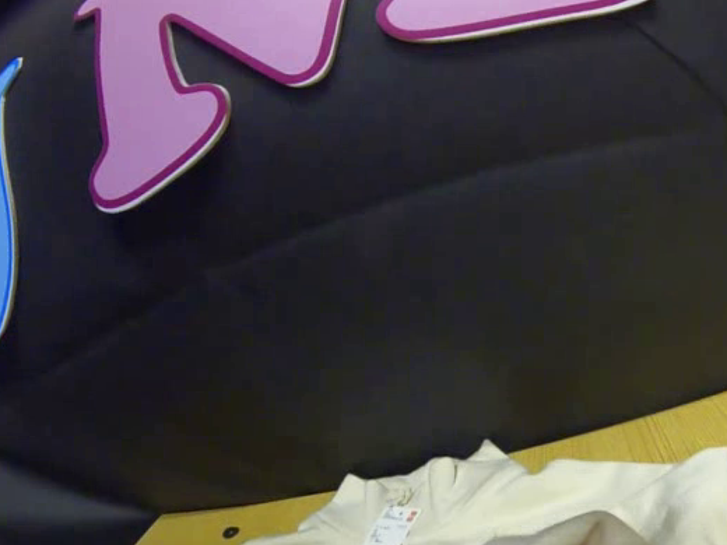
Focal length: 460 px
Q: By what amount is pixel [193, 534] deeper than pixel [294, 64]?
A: That's about 231 millimetres.
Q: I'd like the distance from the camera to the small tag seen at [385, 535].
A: It's roughly 295 millimetres from the lens.
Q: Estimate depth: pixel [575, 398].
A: Somewhere near 304 millimetres.
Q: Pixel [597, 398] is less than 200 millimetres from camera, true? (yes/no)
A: No.
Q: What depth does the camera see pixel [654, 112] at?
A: It's roughly 204 millimetres from the lens.
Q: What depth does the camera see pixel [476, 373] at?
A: I'd estimate 308 millimetres.
